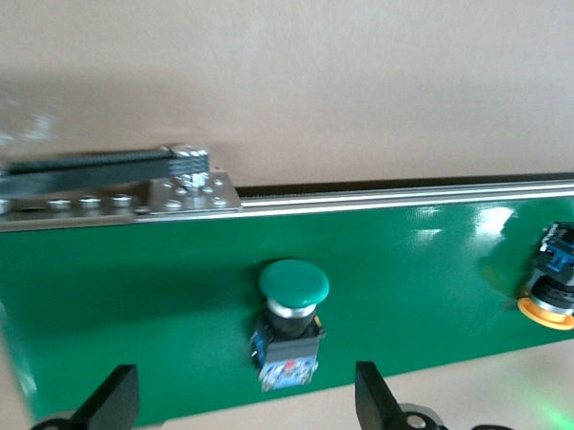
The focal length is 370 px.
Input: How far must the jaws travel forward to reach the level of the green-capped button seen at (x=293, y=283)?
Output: The green-capped button seen at (x=293, y=283): 2.0 in.
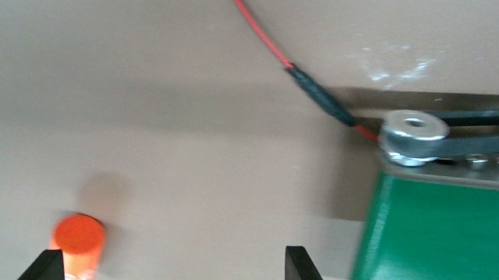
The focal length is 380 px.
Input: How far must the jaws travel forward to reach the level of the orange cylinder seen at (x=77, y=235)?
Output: The orange cylinder seen at (x=77, y=235): 6.6 in.
